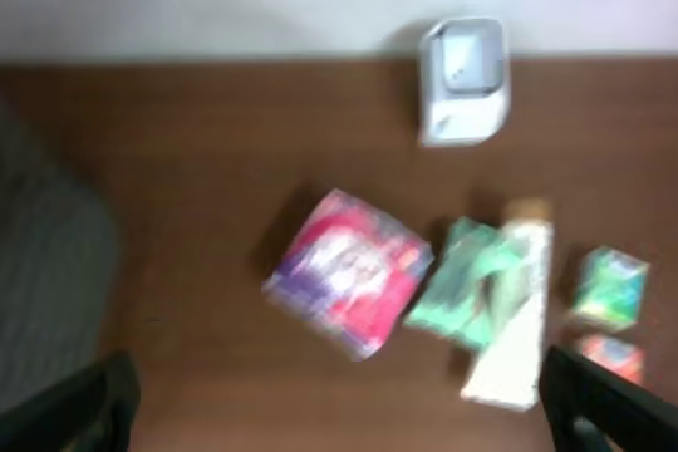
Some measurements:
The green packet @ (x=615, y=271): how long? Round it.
3 inches.
